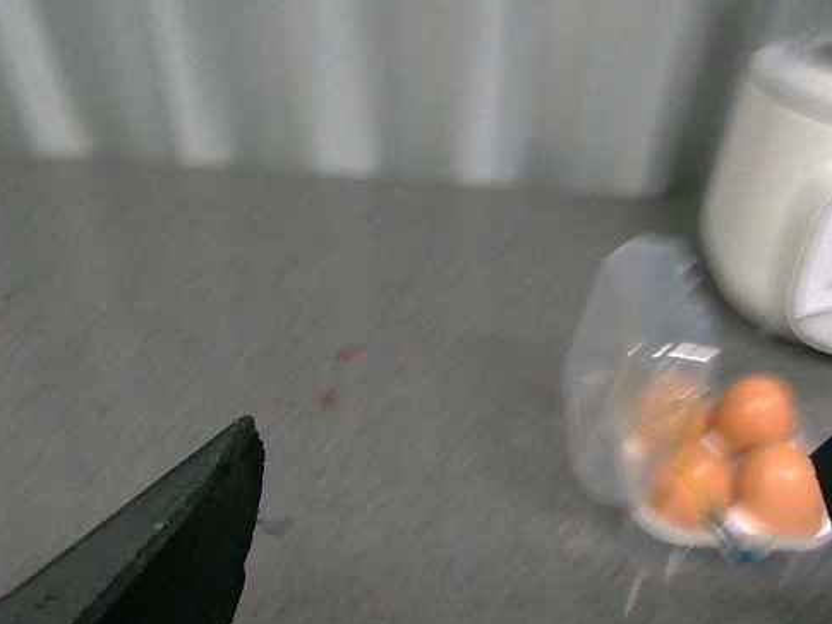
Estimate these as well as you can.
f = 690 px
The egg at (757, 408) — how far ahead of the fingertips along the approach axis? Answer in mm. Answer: 192
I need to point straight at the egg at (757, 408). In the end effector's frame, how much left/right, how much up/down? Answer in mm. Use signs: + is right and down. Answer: (+133, +151)
